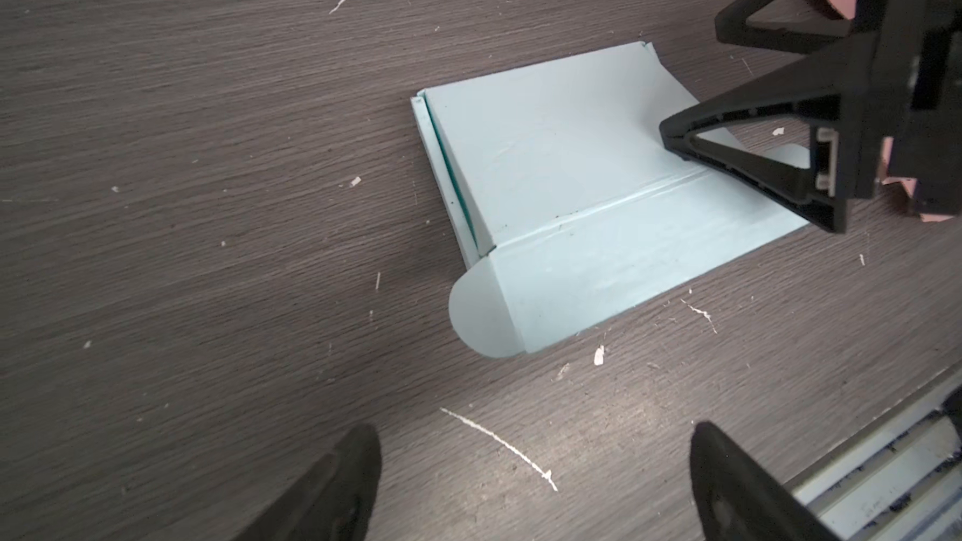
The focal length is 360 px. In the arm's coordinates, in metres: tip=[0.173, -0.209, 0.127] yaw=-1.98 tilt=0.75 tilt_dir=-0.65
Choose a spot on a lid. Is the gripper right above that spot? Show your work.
Lid: at (548, 155)
Going straight down, the gripper lands at: (482, 391)
Error right in the picture: about 0.023 m
Error up in the picture: about 0.107 m
Picture right, in the arm's axes = (cos(yaw), sin(yaw)) = (cos(-1.98), sin(-1.98)) = (-0.398, -0.917)
Picture up, in the arm's axes = (-sin(yaw), cos(yaw)) = (0.917, -0.398)
Move = error right * picture right + error up * picture up = 0.023 * (-0.398, -0.917) + 0.107 * (0.917, -0.398) = (0.089, -0.064) m
Target = tip + move = (0.173, -0.209) + (0.089, -0.064) = (0.262, -0.273) m
Distance to move = sqrt(0.089^2 + (-0.064)^2) = 0.110 m
Lined up (within 0.02 m)? 0.110 >= 0.02, so no
